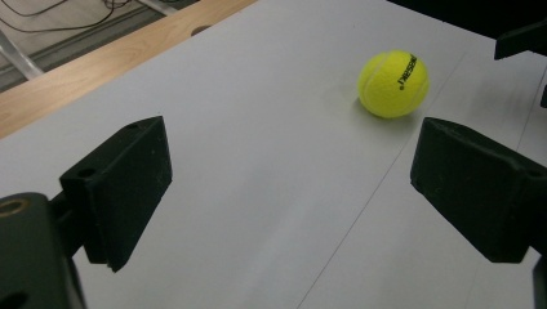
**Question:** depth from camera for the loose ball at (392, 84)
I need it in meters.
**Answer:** 0.257 meters.

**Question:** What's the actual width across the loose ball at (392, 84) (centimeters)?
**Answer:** I'd put it at 6.5 centimeters.

